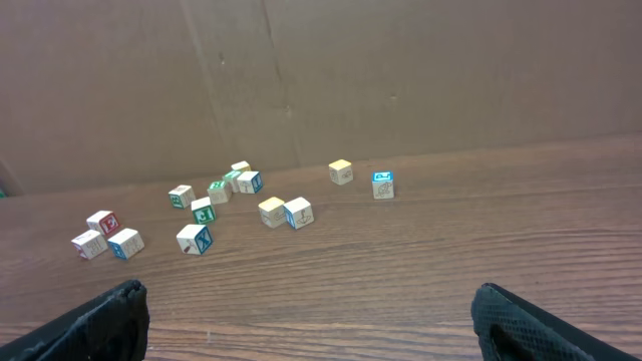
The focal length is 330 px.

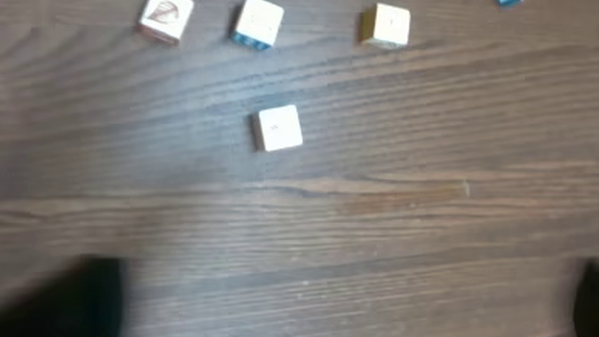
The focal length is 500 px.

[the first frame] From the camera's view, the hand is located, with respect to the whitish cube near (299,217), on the right.
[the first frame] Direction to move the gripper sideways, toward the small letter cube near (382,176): right.
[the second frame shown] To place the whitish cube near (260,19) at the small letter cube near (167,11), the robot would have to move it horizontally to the left in the image.
